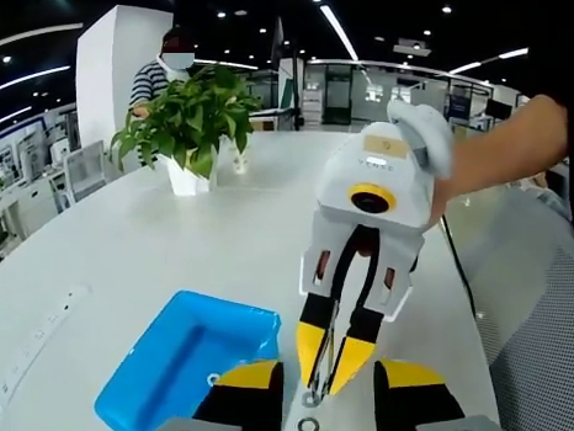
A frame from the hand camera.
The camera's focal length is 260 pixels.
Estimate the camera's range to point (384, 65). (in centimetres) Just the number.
510.8
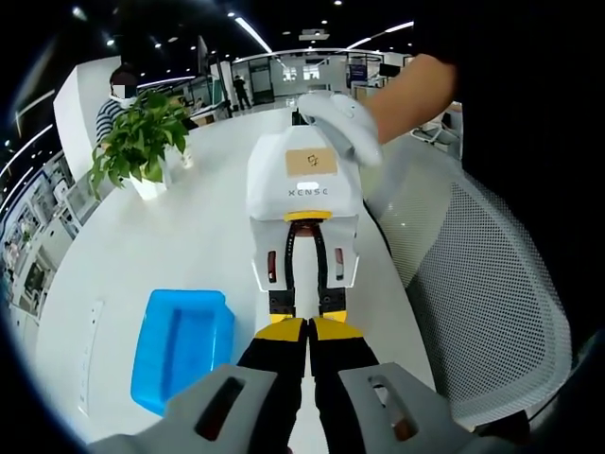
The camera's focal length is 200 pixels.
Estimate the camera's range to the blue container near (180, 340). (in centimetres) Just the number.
20.3
